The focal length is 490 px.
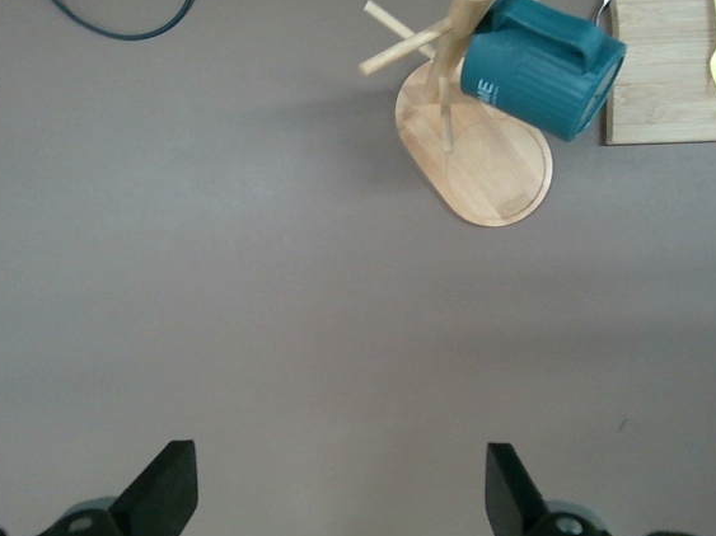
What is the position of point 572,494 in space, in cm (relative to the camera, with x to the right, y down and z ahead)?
(28.7, 30.3, 63.5)

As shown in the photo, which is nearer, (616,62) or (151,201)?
(616,62)

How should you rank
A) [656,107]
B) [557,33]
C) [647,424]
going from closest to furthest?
1. [557,33]
2. [656,107]
3. [647,424]

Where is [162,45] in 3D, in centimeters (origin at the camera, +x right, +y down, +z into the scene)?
(-23.7, -27.0, 60.9)

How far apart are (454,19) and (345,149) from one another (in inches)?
10.83

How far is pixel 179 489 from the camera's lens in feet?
0.456

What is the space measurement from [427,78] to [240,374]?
0.426m

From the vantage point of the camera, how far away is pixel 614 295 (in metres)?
0.609

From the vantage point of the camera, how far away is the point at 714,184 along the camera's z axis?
0.590m

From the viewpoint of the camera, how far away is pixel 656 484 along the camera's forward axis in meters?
0.628

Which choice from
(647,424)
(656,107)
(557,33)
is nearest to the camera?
(557,33)

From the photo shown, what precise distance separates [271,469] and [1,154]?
529 mm

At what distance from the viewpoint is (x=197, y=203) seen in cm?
62.4

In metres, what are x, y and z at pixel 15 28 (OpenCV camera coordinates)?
(-0.414, -0.290, 0.616)

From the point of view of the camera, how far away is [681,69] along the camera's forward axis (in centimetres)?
56.4

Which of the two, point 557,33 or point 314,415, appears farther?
point 314,415

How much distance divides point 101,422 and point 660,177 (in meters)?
0.785

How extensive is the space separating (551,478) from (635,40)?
55.1 cm

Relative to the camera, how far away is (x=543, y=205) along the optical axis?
0.603 m

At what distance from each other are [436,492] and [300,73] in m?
0.565

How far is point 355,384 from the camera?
2.086ft

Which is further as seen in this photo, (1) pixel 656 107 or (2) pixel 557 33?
(1) pixel 656 107

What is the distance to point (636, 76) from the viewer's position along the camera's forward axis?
567 millimetres
